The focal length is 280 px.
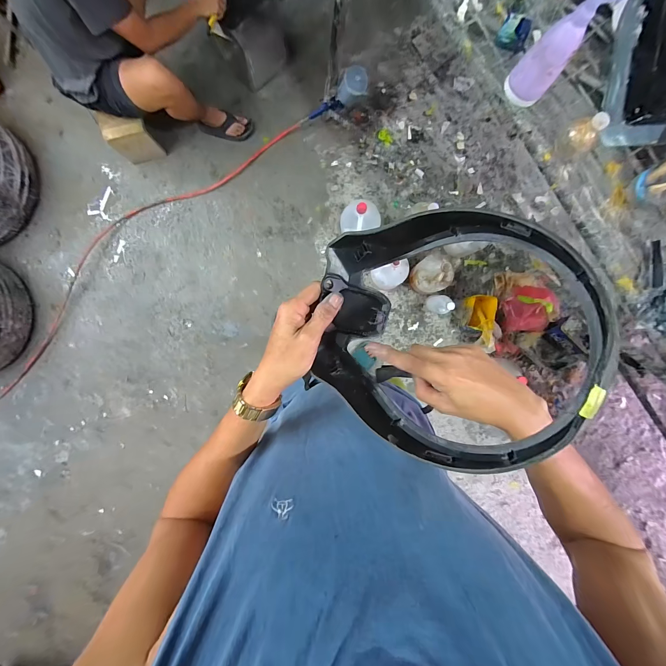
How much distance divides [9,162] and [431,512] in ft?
6.442

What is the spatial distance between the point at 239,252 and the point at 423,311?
3.068ft

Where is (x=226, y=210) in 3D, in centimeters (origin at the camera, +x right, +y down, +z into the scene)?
(-52.2, -59.8, 139.0)

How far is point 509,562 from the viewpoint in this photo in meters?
0.221

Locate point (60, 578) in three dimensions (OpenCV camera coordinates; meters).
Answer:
(-1.421, 1.279, 1.483)

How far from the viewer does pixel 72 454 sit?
137.6 centimetres

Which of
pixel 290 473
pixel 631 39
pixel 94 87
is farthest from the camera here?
pixel 94 87

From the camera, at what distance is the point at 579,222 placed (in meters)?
0.645

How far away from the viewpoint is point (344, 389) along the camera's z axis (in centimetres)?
30.4

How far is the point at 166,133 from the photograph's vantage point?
4.257ft

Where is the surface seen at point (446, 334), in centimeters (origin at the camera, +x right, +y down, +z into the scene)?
(54.4, 0.5, 136.5)

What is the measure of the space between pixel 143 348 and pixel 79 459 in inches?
24.58

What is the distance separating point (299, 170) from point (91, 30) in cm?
77.1

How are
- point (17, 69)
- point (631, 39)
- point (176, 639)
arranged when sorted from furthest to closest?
1. point (17, 69)
2. point (631, 39)
3. point (176, 639)

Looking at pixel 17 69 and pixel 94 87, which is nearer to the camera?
pixel 94 87

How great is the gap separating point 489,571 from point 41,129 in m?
2.127

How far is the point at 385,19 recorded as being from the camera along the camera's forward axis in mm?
1370

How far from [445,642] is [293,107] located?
66.83 inches

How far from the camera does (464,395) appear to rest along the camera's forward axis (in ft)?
0.975

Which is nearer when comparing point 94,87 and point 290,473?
point 290,473

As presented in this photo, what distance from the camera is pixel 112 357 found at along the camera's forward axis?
4.508 ft

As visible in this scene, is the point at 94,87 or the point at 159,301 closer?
the point at 94,87

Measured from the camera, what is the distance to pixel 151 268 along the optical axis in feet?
4.471
